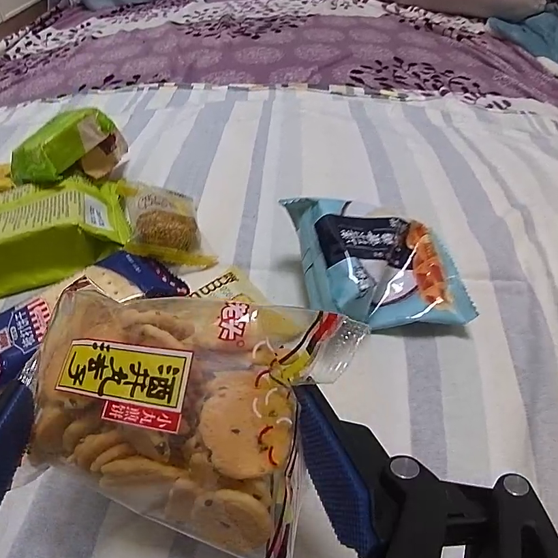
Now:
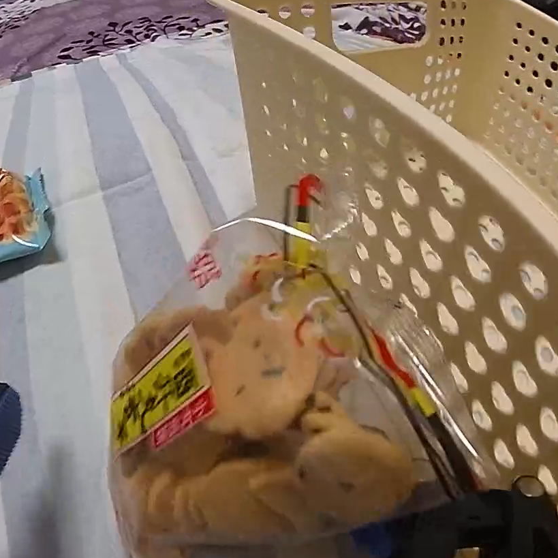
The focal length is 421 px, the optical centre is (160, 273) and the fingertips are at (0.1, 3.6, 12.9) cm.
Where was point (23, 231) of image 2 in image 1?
[446, 301]
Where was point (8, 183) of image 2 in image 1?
[430, 243]
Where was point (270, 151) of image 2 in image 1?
out of view
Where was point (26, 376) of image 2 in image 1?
[444, 454]
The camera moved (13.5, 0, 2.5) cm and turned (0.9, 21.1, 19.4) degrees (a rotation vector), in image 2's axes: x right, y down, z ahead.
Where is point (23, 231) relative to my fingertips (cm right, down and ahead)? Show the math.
Match in image 1: (446, 301)
Lens distortion: too large to triangulate
Estimated depth ≈ 19.1 cm
Right of the camera ≈ -6.5 cm
Down from the camera ≈ -1.9 cm
Offset = (right, down, depth) - fingertips = (-6.5, -1.9, 19.1) - (0.1, 3.6, 12.9) = (-6.6, -5.5, 6.2) cm
Would the fingertips close on that exact spot? no
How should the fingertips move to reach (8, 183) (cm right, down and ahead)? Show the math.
Match in image 1: (430, 243)
Lens distortion: too large to triangulate
Estimated depth ≈ 20.7 cm
Right of the camera ≈ -8.0 cm
Down from the camera ≈ -4.7 cm
Offset = (right, down, depth) - fingertips = (-8.0, -4.7, 20.7) - (0.1, 3.6, 12.9) = (-8.1, -8.3, 7.8) cm
Would the fingertips close on that exact spot? no
